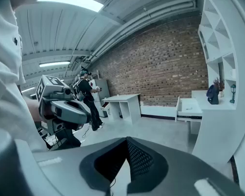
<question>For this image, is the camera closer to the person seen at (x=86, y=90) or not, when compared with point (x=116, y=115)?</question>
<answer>Yes.</answer>
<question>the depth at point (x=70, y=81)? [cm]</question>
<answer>Approximately 517.2 centimetres.</answer>
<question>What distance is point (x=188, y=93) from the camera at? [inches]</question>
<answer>Approximately 50.2 inches.</answer>
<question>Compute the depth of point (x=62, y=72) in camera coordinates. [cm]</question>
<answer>Approximately 415.0 centimetres.</answer>
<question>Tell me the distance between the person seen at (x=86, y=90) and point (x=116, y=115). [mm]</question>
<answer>Approximately 1328 millimetres.</answer>
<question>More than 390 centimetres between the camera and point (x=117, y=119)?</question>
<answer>No.</answer>
